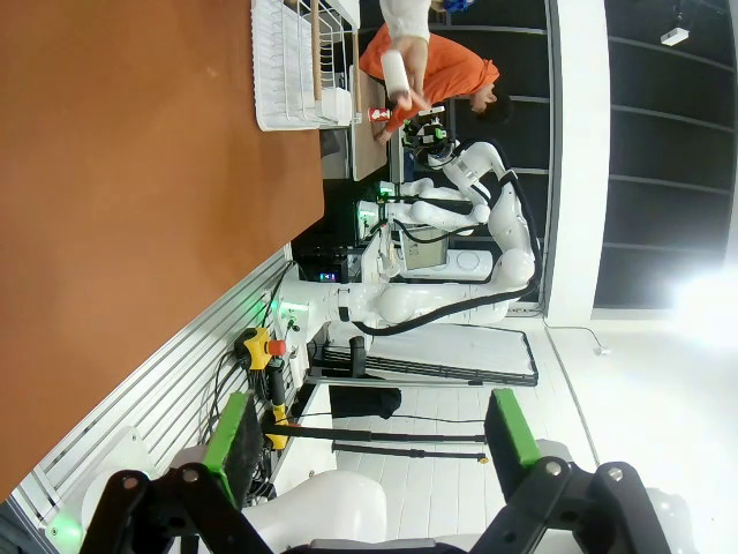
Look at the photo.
Tell me the distance from the camera to the point at (x=550, y=60). Answer in a sentence.
Measured from the camera, the point at (x=550, y=60) is 355.1 centimetres away.

What depth does the camera see the point at (x=262, y=215) at? Answer in a sentence.
Along the camera's viewing axis, the point at (x=262, y=215) is 83.6 centimetres out.

how far the point at (x=227, y=38) from the point at (x=462, y=397)
Answer in a sentence.
The point at (x=227, y=38) and the point at (x=462, y=397) are 342.8 centimetres apart.

Distance of the point at (x=369, y=291) from the lens? Answer in a sentence.
The scene depth at the point at (x=369, y=291) is 113.8 centimetres.

Depth of the point at (x=462, y=397) from the viewer? Answer in a sentence.
Looking through the camera, the point at (x=462, y=397) is about 354.3 centimetres away.

